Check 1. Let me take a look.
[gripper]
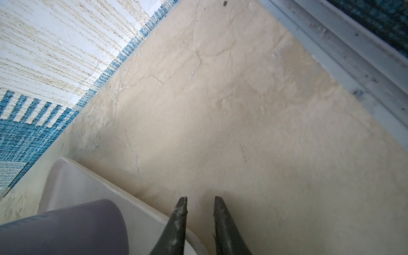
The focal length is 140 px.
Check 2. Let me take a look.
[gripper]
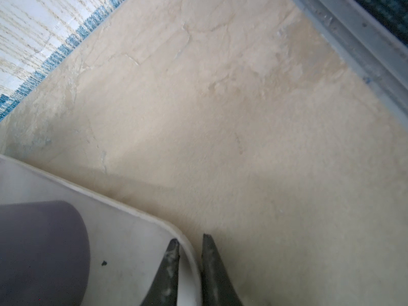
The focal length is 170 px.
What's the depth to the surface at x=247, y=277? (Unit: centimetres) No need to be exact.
9 cm
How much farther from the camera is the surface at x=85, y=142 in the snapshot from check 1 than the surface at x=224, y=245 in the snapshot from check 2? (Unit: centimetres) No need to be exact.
11 cm
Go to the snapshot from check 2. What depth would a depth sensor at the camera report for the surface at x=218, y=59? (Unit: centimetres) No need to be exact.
12 cm
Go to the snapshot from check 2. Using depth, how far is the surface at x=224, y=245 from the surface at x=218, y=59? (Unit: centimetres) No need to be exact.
11 cm
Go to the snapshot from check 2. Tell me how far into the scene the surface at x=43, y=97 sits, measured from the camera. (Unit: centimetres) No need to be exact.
18 cm
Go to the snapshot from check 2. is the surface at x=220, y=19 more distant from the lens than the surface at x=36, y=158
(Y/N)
N
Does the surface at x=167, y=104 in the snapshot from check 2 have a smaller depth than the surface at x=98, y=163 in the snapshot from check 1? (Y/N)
Y
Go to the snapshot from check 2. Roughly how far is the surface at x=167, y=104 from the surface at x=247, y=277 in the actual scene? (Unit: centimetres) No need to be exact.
11 cm
